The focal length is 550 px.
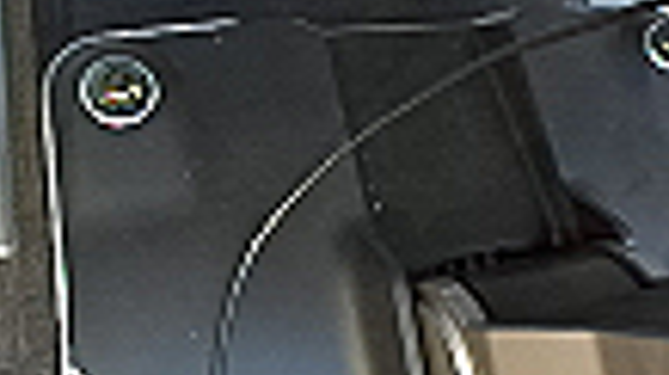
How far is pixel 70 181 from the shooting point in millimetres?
397

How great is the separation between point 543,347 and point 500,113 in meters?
0.32

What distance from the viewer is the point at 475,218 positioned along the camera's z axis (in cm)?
50.0

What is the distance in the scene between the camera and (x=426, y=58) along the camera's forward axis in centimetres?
56.2

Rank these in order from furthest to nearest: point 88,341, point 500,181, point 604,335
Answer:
point 500,181 > point 88,341 > point 604,335

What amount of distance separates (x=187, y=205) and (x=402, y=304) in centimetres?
17.4

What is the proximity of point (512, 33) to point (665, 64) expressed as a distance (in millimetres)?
179

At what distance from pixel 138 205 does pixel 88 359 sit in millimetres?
109

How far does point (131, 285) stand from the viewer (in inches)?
15.29

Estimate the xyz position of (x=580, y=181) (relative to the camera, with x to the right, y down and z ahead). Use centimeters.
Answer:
(23.1, -0.6, 51.1)

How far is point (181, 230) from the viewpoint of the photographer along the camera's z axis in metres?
0.41

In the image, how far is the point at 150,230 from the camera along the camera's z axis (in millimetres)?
402

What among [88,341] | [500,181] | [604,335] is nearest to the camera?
[604,335]

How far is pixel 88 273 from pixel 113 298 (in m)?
0.02

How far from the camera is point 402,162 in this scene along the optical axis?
19.89 inches

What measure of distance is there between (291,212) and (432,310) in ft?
0.44

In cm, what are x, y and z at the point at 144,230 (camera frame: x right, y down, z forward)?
(-13.7, 3.1, 40.1)

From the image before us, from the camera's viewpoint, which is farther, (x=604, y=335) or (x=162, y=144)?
(x=162, y=144)

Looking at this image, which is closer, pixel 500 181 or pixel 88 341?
pixel 88 341

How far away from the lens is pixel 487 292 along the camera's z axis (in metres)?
0.37

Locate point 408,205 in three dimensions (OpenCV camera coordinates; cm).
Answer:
(6.6, 1.6, 48.9)

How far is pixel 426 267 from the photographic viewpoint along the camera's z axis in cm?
47.0

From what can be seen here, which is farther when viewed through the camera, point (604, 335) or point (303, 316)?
point (303, 316)
